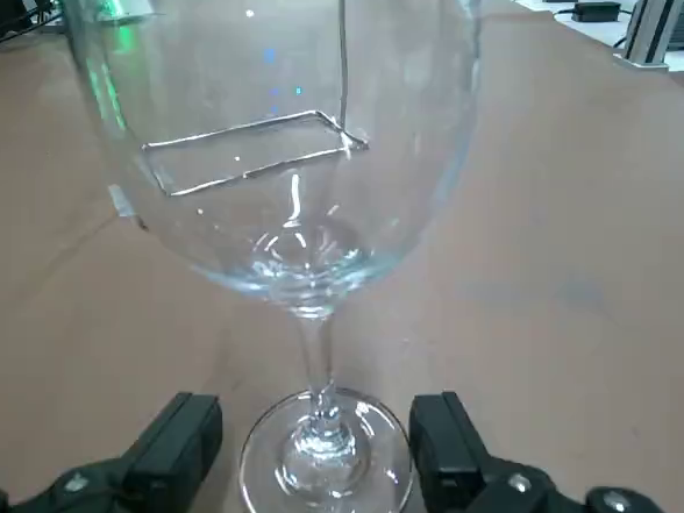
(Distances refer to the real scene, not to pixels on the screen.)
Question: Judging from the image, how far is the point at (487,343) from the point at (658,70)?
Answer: Around 60.5 cm, point to point.

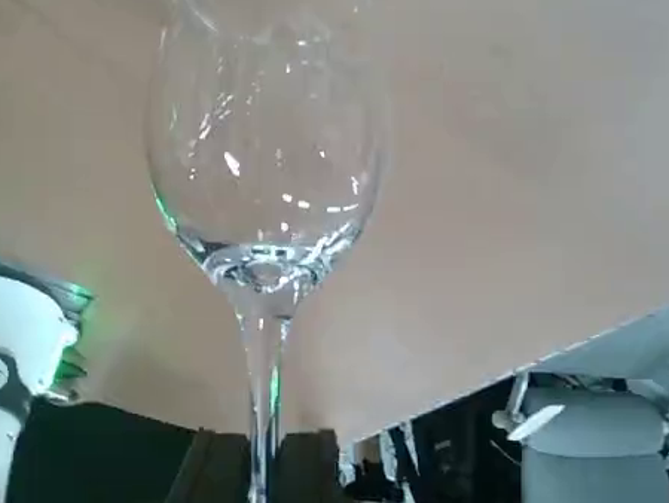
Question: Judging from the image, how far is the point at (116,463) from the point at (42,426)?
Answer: Around 12.7 cm, point to point.

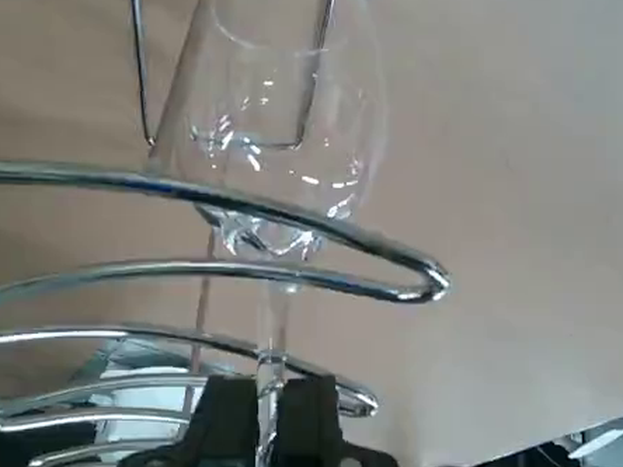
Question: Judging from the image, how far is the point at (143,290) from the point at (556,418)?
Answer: Around 69.9 cm, point to point.

